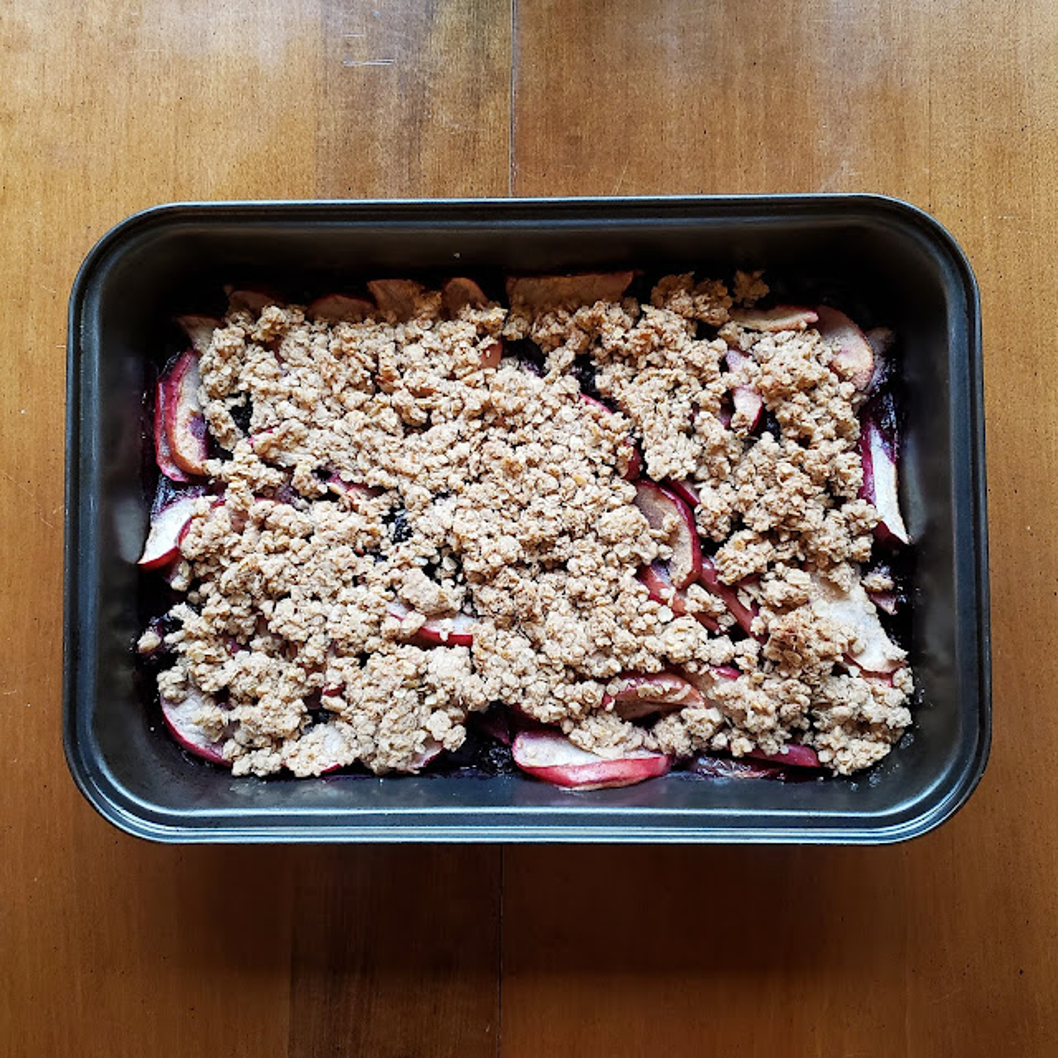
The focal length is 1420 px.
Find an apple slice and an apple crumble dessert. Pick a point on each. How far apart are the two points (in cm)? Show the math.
Apple slice: pixel (582, 762), depth ~ 54.8 cm
Apple crumble dessert: pixel (529, 531), depth ~ 55.0 cm
Difference in the image plane ~ 9.2 cm
Depth difference = 55.0 - 54.8 = 0.2 cm
Distance = sqrt(difference in the image plane**2 + depth difference**2) = sqrt(9.2**2 + 0.2**2) = 9.2 cm
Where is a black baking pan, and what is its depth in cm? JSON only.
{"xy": [501, 242], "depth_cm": 53.7}
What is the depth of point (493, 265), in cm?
55.6
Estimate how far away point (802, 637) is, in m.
0.541
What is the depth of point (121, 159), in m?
0.599
